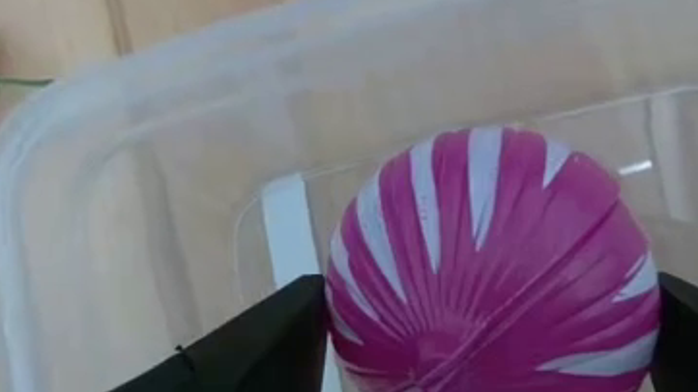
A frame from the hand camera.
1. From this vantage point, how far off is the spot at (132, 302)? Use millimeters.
About 176 mm
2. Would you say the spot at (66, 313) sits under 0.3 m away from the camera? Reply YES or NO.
YES
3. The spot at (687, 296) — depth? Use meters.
About 0.09 m
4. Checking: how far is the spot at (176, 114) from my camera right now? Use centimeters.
About 17 cm
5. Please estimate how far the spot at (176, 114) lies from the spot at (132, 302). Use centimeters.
About 5 cm
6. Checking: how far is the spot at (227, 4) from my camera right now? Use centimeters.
About 17 cm
